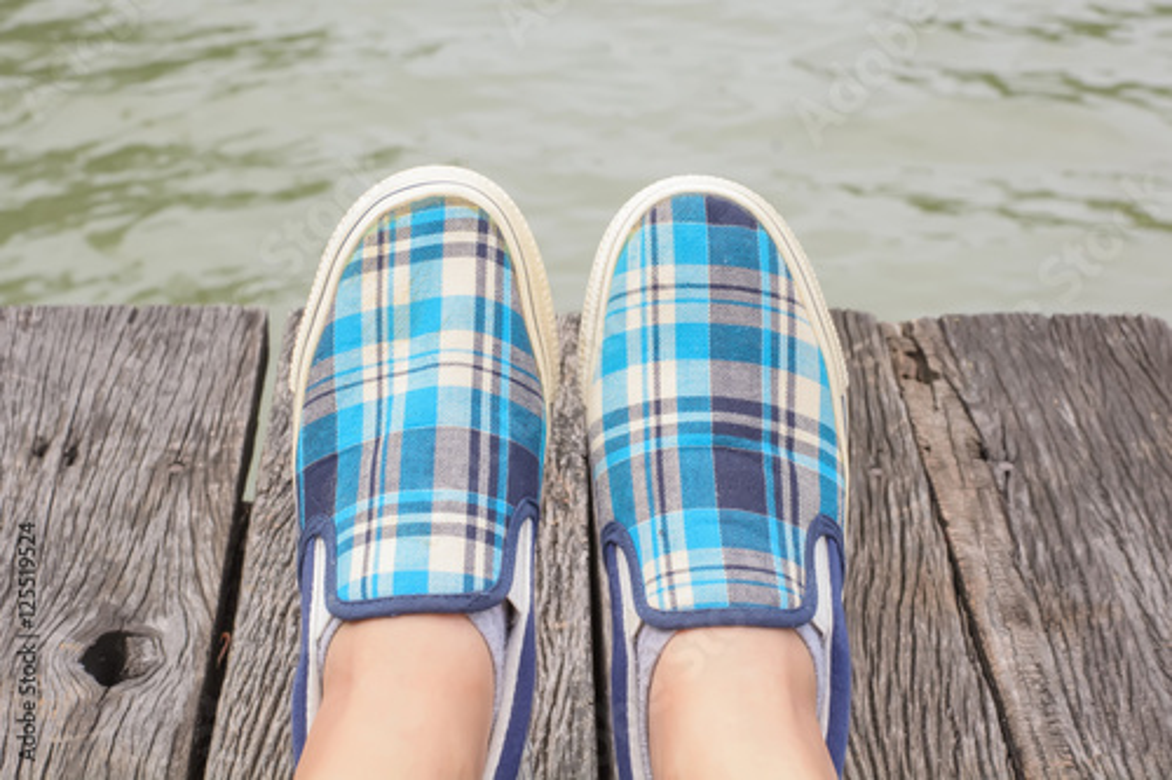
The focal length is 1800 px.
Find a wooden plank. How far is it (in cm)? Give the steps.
Position in the image: (280, 607)
Opposite edges: (233, 645), (584, 570)
Apparent size = √((584 − 233)² + (645 − 570)²) = 359 px
Physical size ≈ 12.7 cm
Distance = focal length × physical size / apparent size = 1800 × 12.7 / 359 = 63.7 cm
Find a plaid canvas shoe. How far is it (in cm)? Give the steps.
Position in the image: (423, 429)
Opposite edges: (432, 167), (488, 776)
Apparent size = √((488 − 432)² + (776 − 167)²) = 612 px
Physical size ≈ 21.9 cm
Distance = focal length × physical size / apparent size = 1800 × 21.9 / 612 = 64.4 cm
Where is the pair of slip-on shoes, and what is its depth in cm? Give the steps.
Position in the image: (652, 411)
Opposite edges: (291, 382), (845, 486)
Apparent size = √((845 − 291)² + (486 − 382)²) = 564 px
Physical size ≈ 20.3 cm
Distance = focal length × physical size / apparent size = 1800 × 20.3 / 564 = 64.8 cm
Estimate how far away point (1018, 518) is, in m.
0.679
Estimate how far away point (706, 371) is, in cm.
66.3
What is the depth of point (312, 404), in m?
0.660
